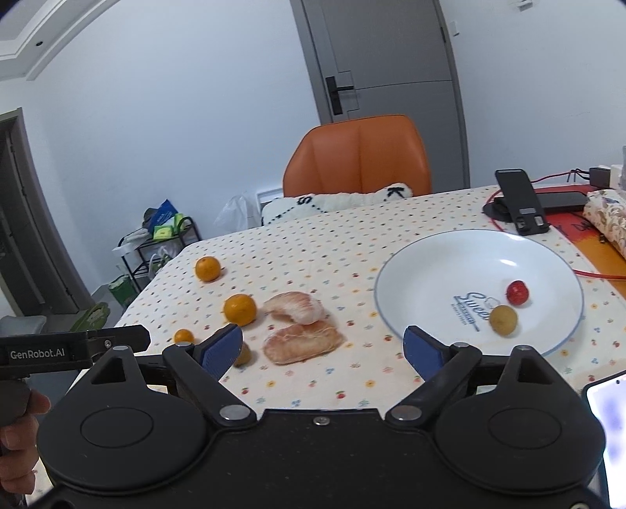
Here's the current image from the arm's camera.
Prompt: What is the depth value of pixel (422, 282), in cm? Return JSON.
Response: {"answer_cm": 30.4}

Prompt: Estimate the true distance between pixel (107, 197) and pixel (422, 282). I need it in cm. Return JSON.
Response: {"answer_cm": 241.7}

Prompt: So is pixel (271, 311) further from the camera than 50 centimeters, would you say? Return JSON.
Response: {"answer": false}

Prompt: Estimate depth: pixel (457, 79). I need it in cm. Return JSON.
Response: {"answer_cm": 138.1}

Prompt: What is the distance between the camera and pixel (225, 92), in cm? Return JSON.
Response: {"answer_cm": 150.6}

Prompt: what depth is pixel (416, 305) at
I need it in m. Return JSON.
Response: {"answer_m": 0.282}

